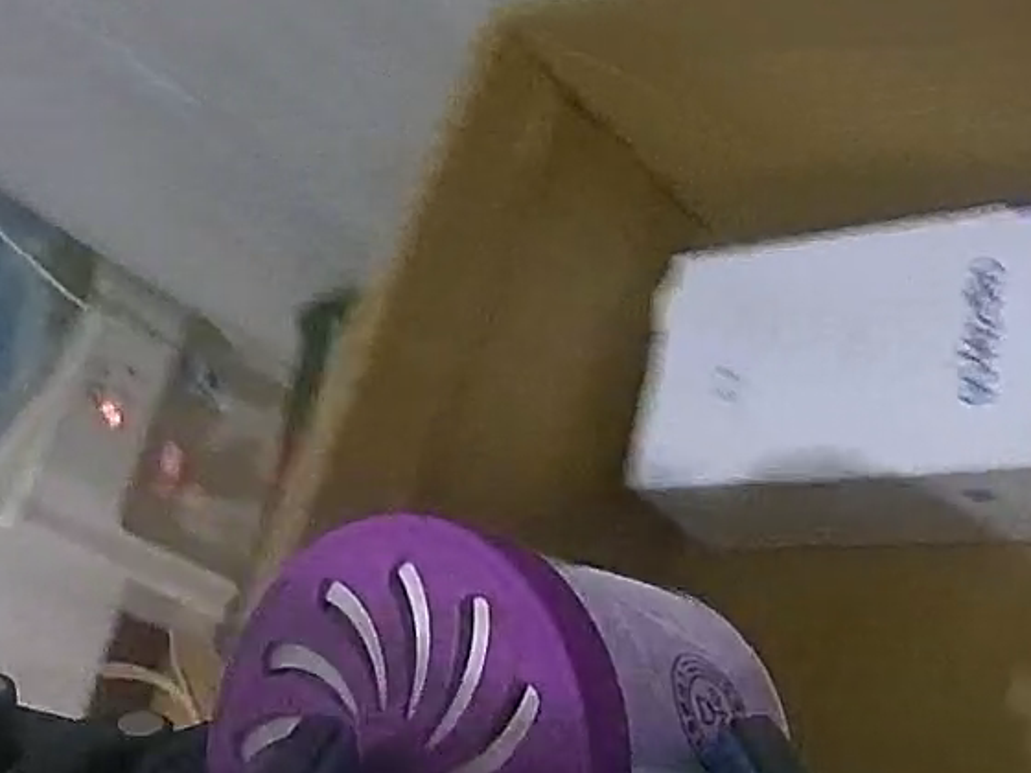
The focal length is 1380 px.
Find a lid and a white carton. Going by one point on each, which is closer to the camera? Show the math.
Lid: at (466, 766), depth ≈ 13.3 cm
White carton: at (879, 400), depth ≈ 27.6 cm
Depths: 13.3 < 27.6
Closer: lid
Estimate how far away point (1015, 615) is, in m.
0.28
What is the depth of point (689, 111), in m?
0.29
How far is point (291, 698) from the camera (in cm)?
14.8
